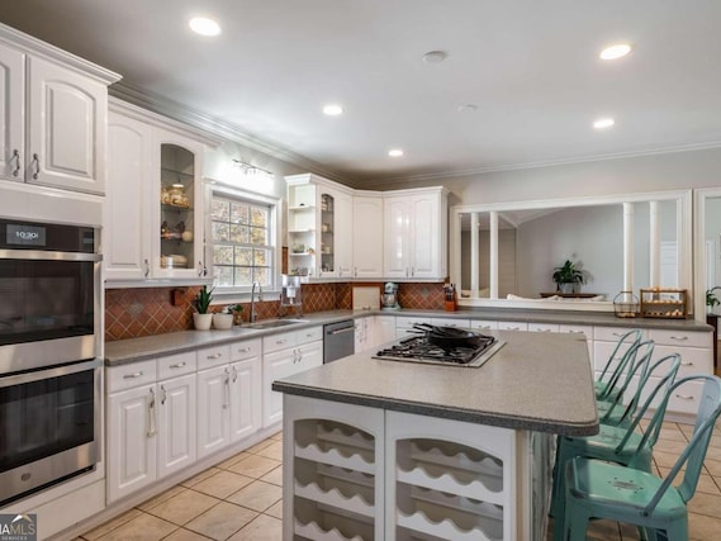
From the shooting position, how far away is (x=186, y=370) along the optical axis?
2.80 meters

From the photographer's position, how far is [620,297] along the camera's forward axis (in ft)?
15.6

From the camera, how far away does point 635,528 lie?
2.38 metres

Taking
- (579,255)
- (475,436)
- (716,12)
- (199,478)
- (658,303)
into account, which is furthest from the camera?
(579,255)

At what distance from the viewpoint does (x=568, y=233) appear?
18.8 feet

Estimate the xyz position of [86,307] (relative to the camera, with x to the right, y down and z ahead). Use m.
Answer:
(-1.38, 0.19, 2.22)

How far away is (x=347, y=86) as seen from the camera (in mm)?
3059

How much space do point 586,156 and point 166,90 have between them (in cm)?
411

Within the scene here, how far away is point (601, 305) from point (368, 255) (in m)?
2.66

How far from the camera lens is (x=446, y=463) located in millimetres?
1531

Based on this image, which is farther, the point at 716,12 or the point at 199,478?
the point at 199,478

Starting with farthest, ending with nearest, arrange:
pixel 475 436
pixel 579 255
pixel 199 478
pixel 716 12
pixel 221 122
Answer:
pixel 579 255
pixel 221 122
pixel 199 478
pixel 716 12
pixel 475 436

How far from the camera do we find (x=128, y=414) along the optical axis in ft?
8.05

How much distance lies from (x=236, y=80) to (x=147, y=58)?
0.54 m

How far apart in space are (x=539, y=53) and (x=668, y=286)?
10.7ft

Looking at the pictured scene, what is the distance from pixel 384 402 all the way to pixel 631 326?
138 inches

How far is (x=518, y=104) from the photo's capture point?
11.0 ft

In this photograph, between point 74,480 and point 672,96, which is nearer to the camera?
point 74,480

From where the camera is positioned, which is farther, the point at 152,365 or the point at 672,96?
the point at 672,96

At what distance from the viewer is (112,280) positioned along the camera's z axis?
105 inches

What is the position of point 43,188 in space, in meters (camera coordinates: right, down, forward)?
(-1.48, -0.38, 2.06)

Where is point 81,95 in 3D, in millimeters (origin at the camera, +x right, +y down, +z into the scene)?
(-1418, -889, 2241)

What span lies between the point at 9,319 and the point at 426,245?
4.09 metres
